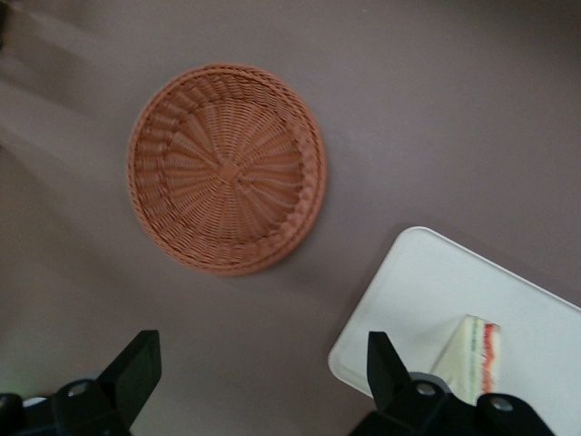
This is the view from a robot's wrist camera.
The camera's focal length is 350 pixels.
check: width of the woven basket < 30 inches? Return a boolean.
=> true
